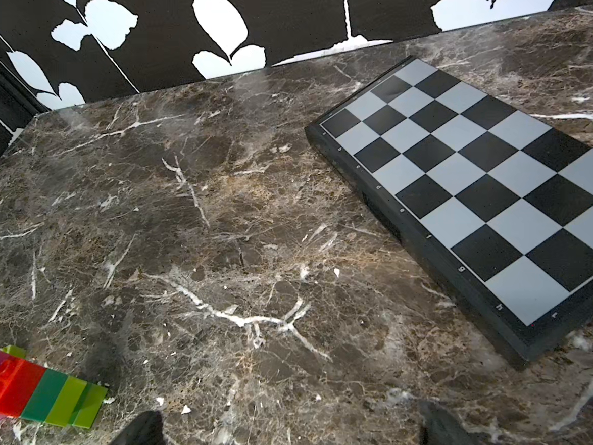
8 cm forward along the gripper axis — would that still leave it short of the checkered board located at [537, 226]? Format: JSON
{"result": true}
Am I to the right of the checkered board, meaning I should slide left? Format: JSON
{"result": false}
